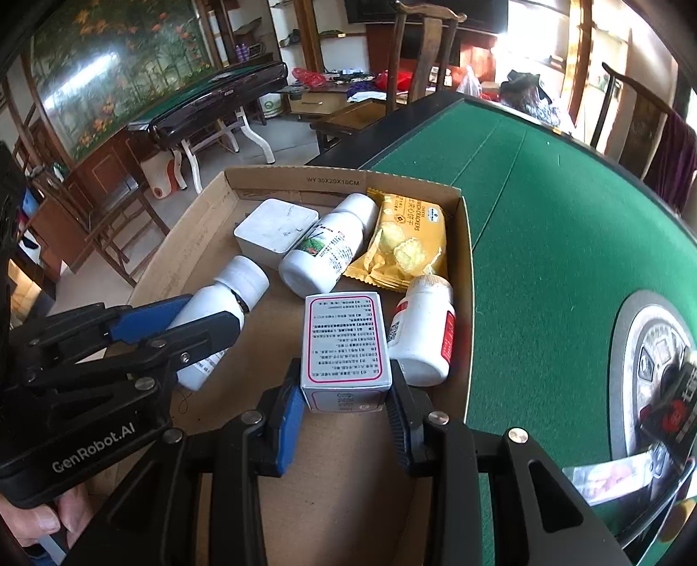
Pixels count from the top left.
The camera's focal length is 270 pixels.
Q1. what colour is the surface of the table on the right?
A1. green

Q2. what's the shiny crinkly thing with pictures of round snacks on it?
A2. it's a small sealed snack packet.

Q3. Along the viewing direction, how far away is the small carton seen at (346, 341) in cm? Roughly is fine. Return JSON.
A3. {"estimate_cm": 11}

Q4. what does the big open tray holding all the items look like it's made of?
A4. it looks like brown cardboard.

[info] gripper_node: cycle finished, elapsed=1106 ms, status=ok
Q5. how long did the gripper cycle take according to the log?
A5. 1106 ms

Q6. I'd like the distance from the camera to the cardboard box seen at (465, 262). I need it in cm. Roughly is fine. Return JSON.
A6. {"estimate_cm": 15}

